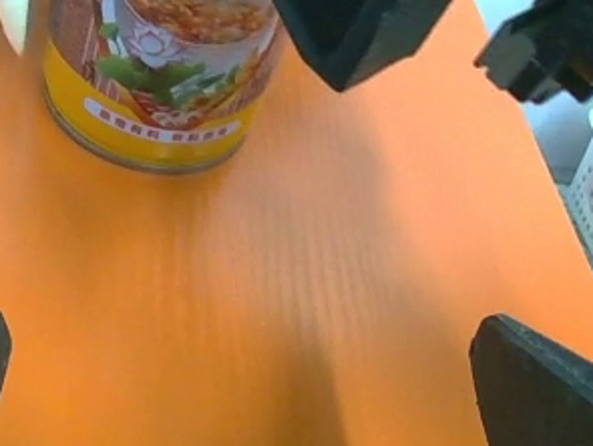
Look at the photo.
> Estimate the distance from the camera to the spot at pixel (91, 344). Use centimeters. No need to be exact.
18 cm
> Estimate the distance from the camera to the spot at pixel (529, 41). Use centimeters. No need to be exact.
11 cm
> Estimate the distance from the camera to the spot at pixel (248, 384). Use centimeters. No need to be exact.
18 cm
